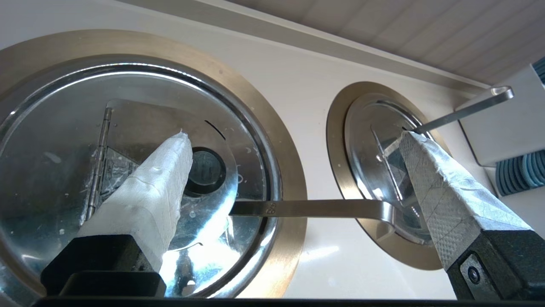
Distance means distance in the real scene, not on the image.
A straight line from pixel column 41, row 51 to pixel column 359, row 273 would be 382 mm long.
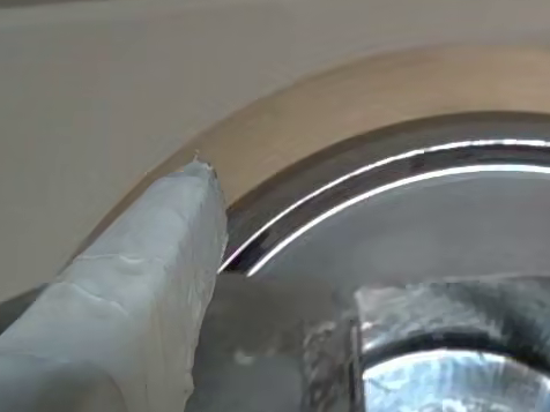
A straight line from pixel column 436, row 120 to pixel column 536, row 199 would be 44 mm long.
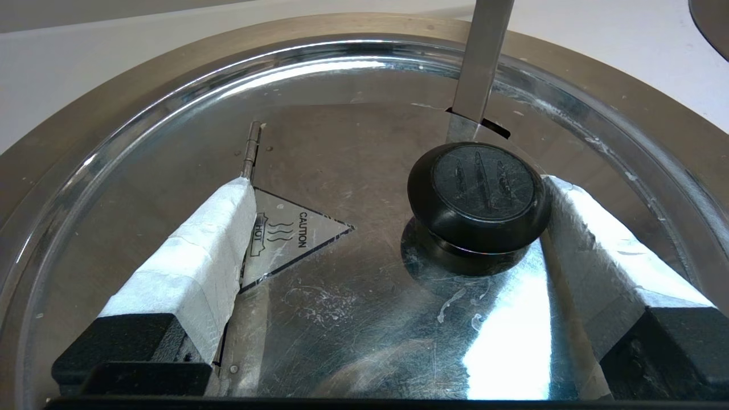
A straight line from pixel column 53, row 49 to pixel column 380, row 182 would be 218 mm long.
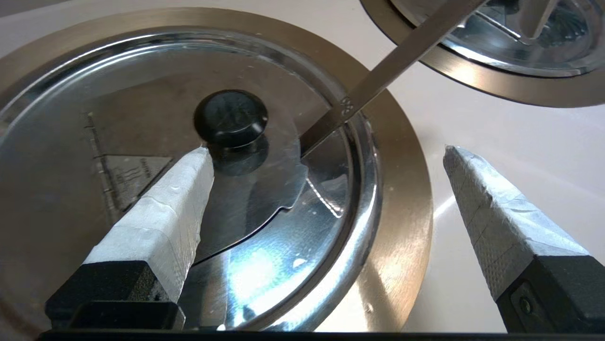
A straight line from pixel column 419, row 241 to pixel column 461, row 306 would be 41 mm long.
